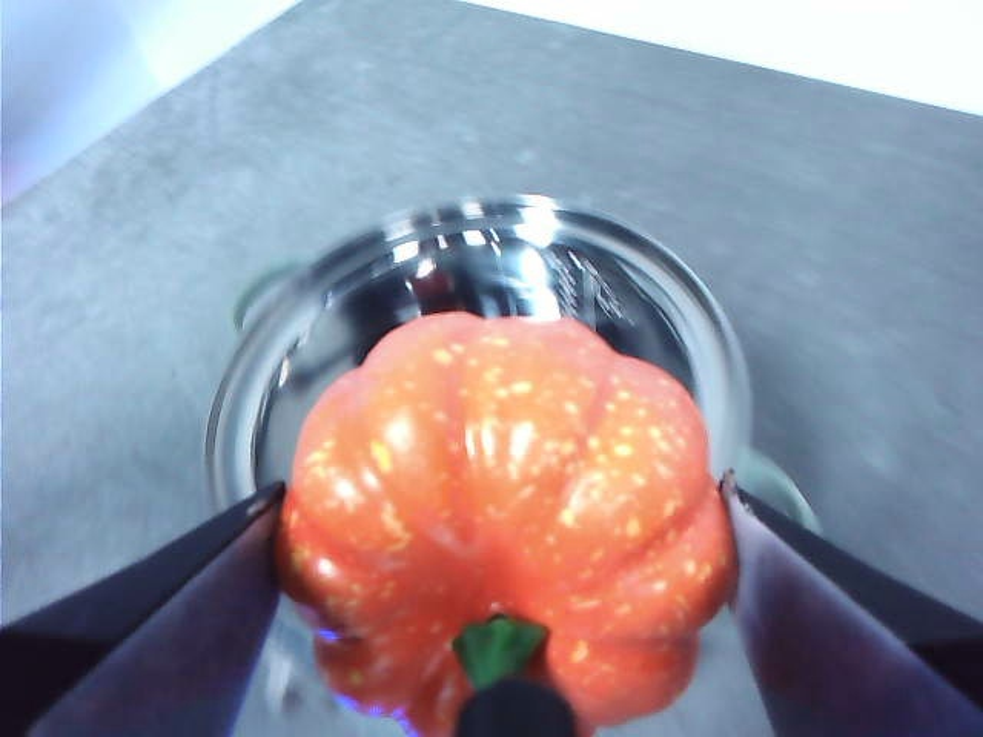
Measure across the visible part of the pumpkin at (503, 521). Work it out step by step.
Actual span: about 7.7 cm
Opposite edges: (280, 531), (725, 513)
Span in pixels = sqrt((725 - 280)^2 + (531 - 513)^2) = 445 px
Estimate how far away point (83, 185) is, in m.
0.69
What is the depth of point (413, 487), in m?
0.10
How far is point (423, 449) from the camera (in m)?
0.11
